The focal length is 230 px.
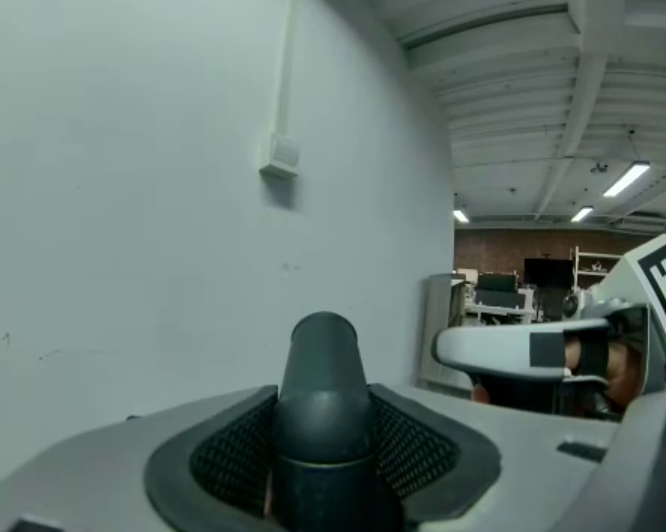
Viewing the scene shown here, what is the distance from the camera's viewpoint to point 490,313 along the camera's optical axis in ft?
11.602

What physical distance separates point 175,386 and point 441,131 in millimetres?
2372

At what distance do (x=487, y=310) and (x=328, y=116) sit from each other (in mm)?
3854

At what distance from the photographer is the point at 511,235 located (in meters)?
4.905

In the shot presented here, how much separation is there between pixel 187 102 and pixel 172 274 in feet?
1.104

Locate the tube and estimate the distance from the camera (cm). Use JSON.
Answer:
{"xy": [320, 379], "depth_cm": 9.3}

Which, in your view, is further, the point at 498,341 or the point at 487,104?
the point at 487,104

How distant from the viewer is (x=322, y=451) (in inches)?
2.88

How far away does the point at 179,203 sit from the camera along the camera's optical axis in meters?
0.359

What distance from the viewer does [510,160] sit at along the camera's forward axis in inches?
105.61

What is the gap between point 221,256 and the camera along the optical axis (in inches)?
16.84

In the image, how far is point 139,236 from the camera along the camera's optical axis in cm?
30.8

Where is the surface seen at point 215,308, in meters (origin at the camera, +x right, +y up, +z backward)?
(-0.236, -0.084, -0.418)

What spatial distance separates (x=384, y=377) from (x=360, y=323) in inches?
16.18

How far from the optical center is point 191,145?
365mm

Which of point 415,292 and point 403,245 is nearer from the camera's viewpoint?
point 403,245

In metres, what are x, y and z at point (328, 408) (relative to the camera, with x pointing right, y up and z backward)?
(-0.001, -0.057, -0.081)

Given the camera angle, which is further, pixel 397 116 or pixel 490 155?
pixel 490 155
